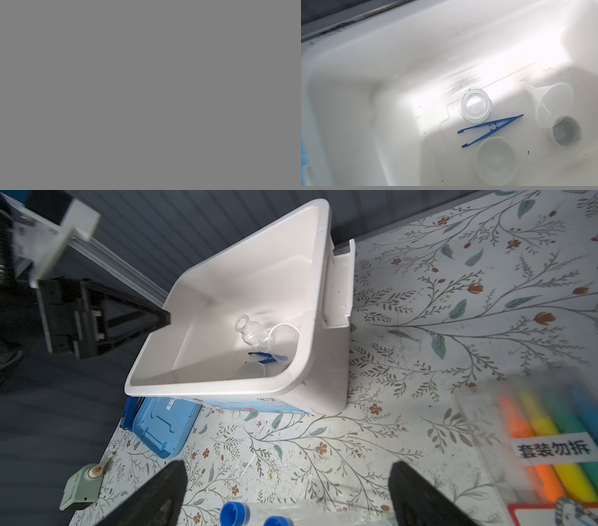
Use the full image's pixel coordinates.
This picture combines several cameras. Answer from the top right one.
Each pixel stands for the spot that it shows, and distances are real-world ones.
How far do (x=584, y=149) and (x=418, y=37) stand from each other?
0.948 ft

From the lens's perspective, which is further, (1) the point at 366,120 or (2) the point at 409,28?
(1) the point at 366,120

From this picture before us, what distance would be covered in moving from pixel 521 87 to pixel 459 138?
0.128 meters

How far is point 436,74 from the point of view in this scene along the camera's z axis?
10.33 inches

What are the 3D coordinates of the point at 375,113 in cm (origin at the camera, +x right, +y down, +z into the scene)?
(-7.4, 2.0, 21.5)

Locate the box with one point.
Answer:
(345, 108)

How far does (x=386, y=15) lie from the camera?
0.518 feet

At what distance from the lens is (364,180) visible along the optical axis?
0.166 metres

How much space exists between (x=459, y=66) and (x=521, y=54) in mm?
117

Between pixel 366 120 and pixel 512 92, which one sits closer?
pixel 366 120

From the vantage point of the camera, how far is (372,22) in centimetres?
15.8

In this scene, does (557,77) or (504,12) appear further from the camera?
(557,77)

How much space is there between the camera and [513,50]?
0.936 feet

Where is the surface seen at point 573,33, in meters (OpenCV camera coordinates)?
(0.193, -0.088, 0.257)

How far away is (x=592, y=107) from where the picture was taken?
26.5 centimetres

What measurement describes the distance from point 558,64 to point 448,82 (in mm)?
187

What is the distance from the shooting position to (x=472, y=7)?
16.8 centimetres

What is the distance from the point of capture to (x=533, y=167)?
0.270 metres
